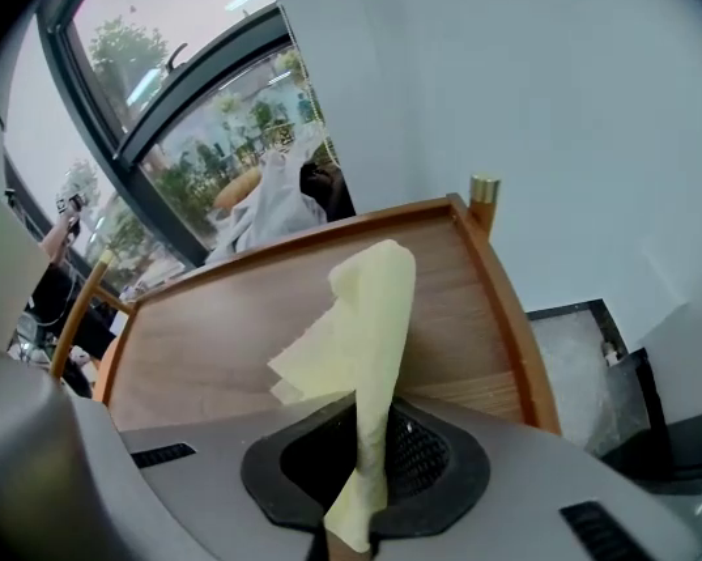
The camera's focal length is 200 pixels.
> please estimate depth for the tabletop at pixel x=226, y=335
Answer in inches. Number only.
7
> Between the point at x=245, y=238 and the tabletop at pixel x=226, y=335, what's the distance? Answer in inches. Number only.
15
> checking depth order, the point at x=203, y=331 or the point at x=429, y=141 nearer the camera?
point at x=203, y=331
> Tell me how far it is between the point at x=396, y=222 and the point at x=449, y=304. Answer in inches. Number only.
4
